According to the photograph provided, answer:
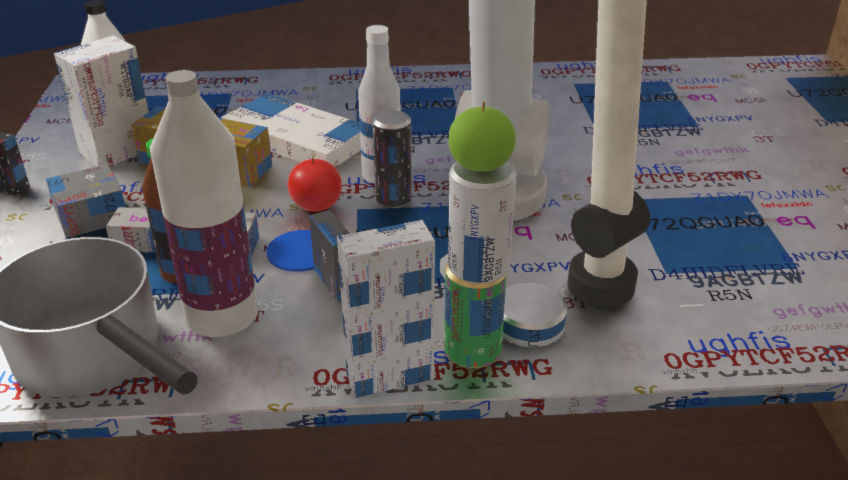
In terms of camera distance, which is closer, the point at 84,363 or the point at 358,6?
the point at 84,363

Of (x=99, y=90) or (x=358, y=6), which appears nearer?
(x=99, y=90)

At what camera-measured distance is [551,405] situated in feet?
3.11

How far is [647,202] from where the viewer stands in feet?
4.14

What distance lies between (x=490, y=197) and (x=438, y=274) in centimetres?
29.7

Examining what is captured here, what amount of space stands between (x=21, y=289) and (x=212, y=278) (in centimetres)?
23.1

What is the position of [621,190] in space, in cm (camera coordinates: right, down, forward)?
(22.6, -5.7, 99.1)

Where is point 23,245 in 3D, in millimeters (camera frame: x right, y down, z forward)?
(-542, 7, 1174)

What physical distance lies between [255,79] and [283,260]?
1.924 feet

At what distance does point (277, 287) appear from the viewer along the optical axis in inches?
43.25

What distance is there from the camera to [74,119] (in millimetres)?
1329

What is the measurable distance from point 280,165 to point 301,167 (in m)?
0.15

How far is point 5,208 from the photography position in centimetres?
124.9

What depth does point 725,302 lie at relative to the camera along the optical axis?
107.4cm

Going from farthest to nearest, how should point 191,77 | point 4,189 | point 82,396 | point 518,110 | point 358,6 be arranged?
point 358,6
point 4,189
point 518,110
point 82,396
point 191,77

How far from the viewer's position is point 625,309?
106.3 cm

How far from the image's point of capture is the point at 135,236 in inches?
45.10
